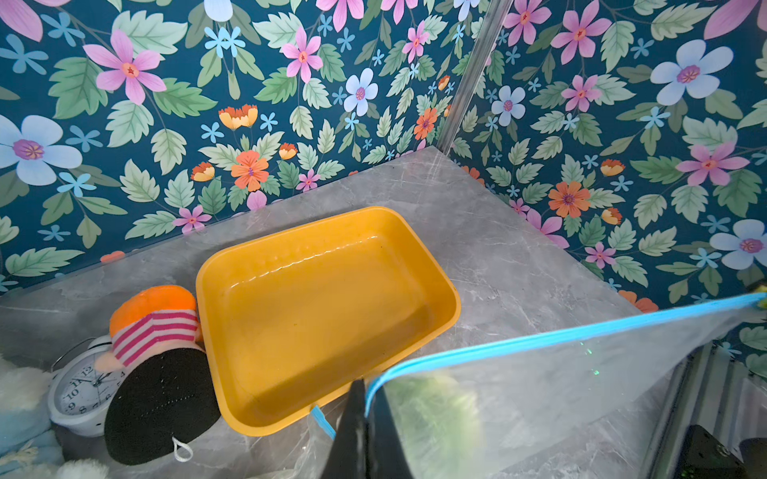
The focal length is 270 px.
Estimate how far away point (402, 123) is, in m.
0.68
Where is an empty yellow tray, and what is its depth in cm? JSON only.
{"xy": [452, 298], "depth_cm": 42.9}
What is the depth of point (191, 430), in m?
0.28
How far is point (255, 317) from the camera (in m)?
0.42
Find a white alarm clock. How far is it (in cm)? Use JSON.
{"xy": [78, 390], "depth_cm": 29.9}
